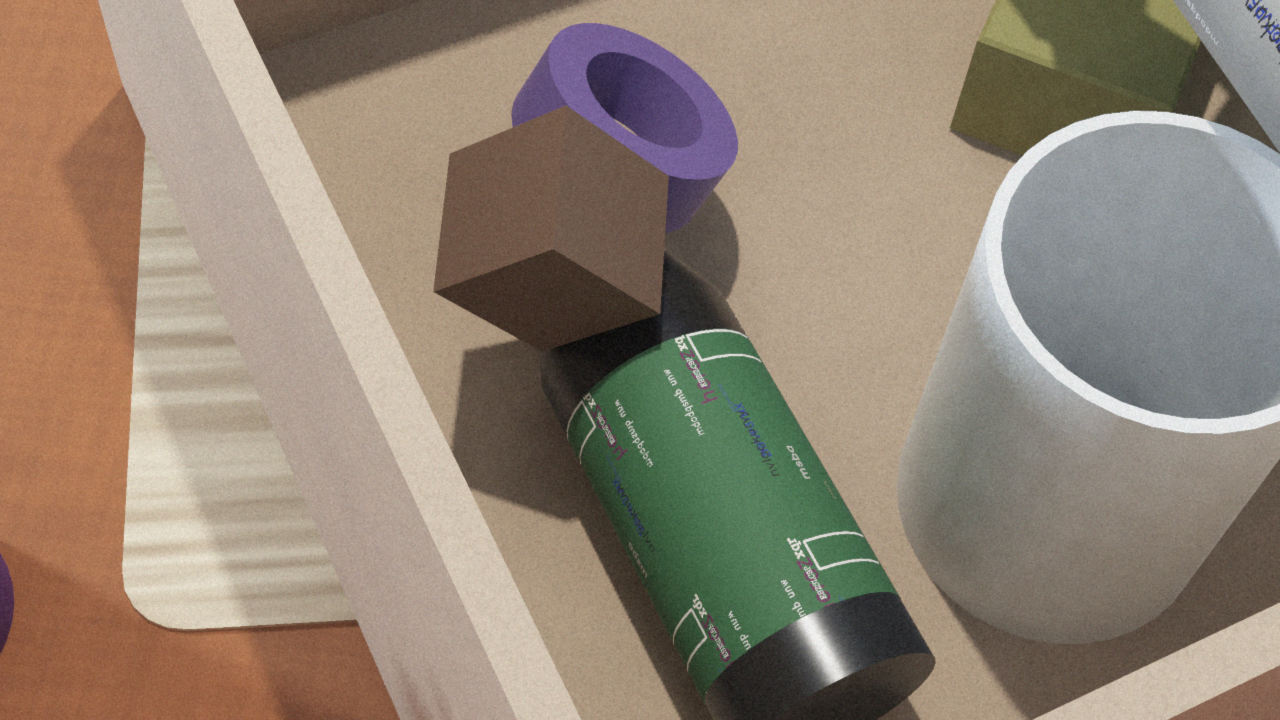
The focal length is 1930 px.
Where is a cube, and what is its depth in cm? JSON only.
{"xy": [553, 231], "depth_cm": 39.8}
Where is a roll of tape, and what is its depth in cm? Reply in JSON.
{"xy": [641, 104], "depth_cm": 48.0}
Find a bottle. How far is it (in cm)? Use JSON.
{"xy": [732, 516], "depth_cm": 40.8}
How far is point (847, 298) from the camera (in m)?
0.494
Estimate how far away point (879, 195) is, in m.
0.510
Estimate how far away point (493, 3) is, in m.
0.536
